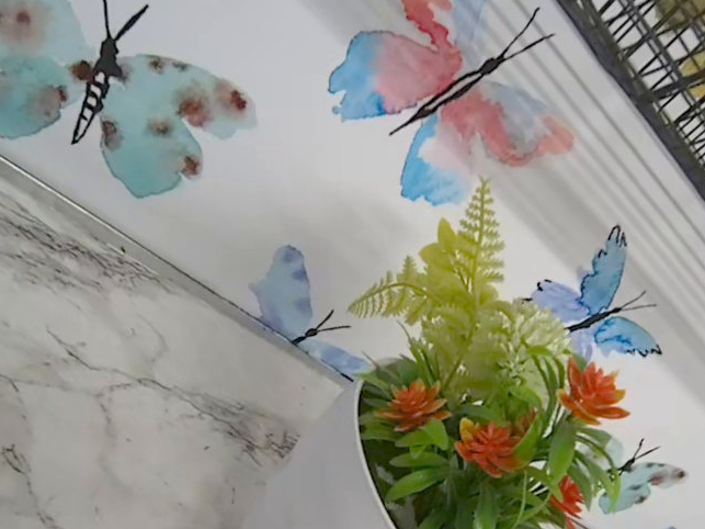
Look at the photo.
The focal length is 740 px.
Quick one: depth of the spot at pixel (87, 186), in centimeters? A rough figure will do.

48 cm

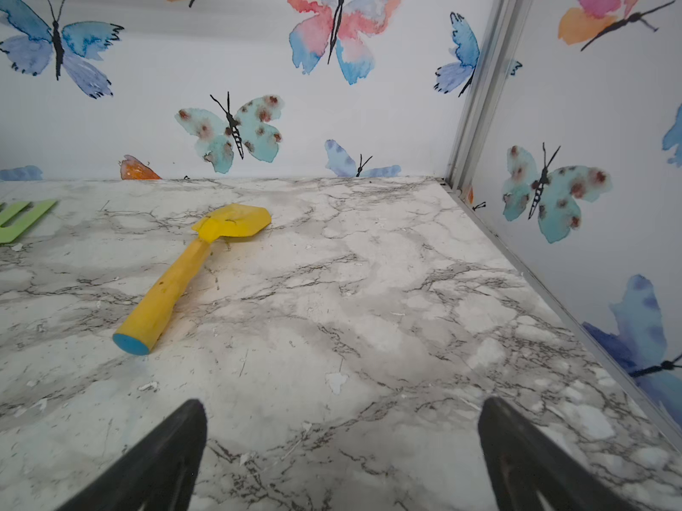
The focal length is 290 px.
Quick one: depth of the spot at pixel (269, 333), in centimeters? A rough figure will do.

23 cm

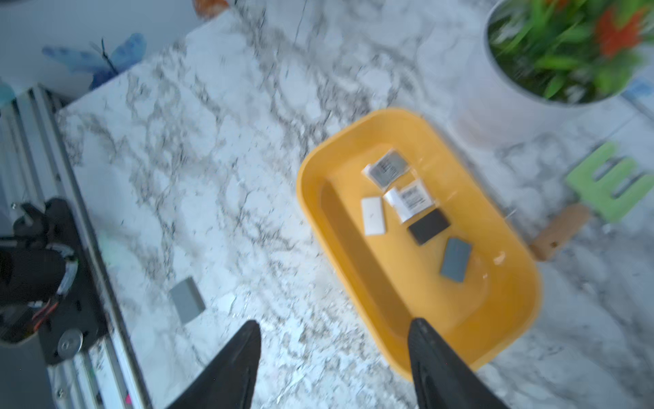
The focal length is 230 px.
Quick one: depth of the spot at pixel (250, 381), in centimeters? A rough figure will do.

8 cm

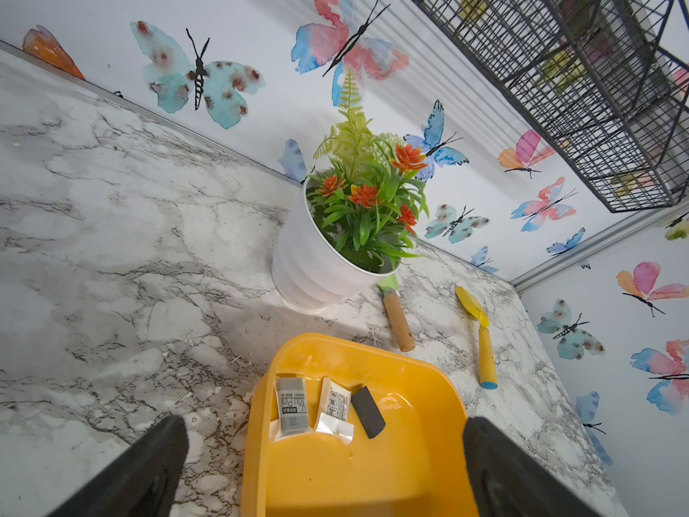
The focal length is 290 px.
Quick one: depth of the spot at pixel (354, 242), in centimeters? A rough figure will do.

27 cm

